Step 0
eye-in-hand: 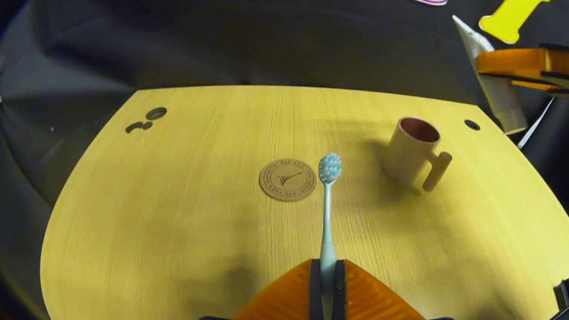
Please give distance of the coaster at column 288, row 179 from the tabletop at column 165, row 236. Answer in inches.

8.7 inches

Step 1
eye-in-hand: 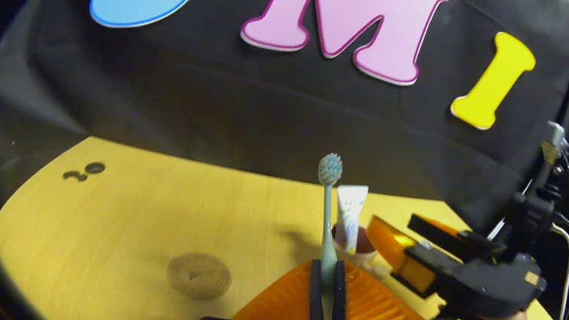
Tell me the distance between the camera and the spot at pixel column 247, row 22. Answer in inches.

14.1 inches

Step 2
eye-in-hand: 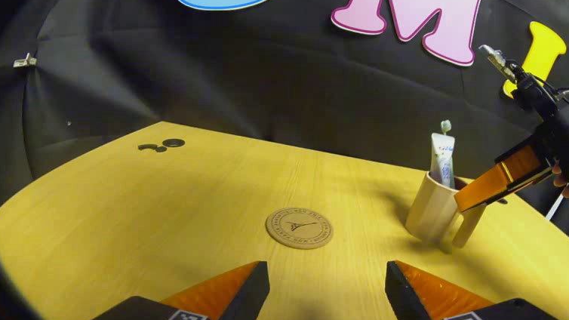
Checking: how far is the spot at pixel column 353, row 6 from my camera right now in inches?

15.4 inches

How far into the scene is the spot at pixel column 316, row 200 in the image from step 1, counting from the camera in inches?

21.8 inches

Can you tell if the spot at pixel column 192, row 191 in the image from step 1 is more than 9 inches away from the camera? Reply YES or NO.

YES

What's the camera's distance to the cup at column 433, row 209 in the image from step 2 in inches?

11.1 inches

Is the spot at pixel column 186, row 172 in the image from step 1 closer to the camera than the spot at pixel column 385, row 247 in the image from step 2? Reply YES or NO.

NO

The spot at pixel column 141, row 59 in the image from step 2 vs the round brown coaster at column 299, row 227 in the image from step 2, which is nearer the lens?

The round brown coaster at column 299, row 227 in the image from step 2

